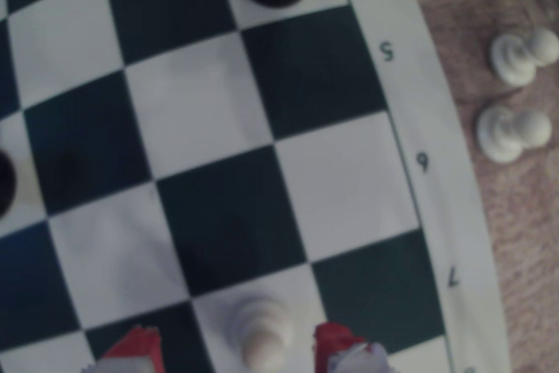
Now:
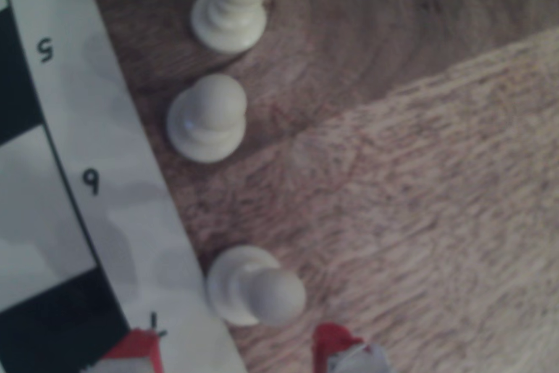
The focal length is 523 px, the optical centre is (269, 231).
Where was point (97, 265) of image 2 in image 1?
[420, 226]
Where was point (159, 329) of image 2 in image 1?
[453, 279]
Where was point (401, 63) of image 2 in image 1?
out of view
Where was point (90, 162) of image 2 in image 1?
[423, 147]
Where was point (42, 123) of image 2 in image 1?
[385, 109]
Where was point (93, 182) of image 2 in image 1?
[424, 163]
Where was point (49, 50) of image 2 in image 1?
[390, 52]
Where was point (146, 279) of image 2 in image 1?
[453, 240]
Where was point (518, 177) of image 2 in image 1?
out of view
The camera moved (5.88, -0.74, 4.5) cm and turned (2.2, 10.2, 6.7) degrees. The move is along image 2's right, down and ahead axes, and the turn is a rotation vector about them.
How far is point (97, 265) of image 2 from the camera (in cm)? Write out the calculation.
In image 1: (420, 226)
Lens distortion: too large to triangulate
Estimated depth ≈ 11.6 cm
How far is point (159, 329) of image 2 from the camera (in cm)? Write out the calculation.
In image 1: (453, 279)
Lens distortion: too large to triangulate
Estimated depth ≈ 12.0 cm
